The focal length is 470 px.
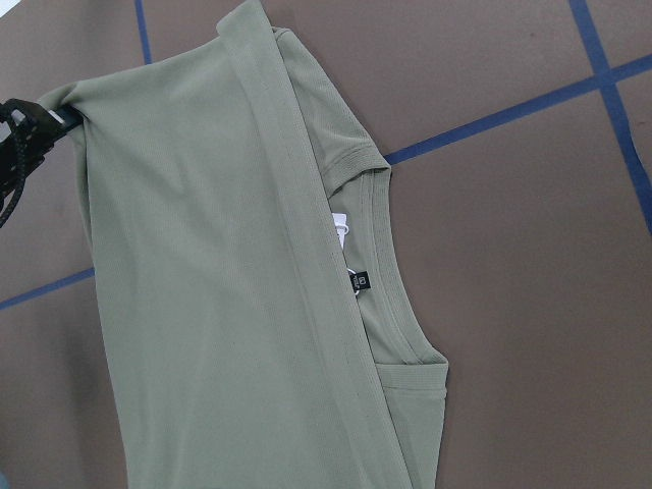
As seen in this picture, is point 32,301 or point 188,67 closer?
point 188,67

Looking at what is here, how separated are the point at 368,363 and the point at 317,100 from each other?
0.228m

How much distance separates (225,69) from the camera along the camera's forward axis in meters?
0.468

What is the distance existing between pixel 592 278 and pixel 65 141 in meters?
0.574

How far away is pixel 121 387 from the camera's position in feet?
1.619

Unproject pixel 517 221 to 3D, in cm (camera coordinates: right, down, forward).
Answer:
(13.8, -1.6, 34.2)

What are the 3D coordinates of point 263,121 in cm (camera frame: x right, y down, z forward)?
(-6.0, -11.3, 44.1)

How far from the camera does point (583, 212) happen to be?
1.063ft

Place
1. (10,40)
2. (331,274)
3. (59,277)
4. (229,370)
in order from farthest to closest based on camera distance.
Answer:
(10,40)
(59,277)
(229,370)
(331,274)

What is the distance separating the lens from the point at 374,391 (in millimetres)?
368

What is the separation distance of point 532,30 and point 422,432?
31.1 centimetres

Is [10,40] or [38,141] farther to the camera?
[10,40]

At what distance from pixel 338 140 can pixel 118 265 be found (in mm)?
281

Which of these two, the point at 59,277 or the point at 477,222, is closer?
the point at 477,222

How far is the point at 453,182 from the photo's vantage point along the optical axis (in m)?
0.364

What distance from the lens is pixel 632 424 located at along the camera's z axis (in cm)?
30.2

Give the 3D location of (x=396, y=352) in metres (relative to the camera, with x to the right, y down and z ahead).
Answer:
(0.054, 0.086, 0.368)

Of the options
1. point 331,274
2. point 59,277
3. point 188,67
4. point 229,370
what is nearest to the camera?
point 331,274

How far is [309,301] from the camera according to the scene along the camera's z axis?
402 mm

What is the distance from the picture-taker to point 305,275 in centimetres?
40.6

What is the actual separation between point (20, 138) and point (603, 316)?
0.497 m

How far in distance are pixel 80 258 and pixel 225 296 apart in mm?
215

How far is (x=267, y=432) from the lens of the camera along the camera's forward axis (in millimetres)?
414
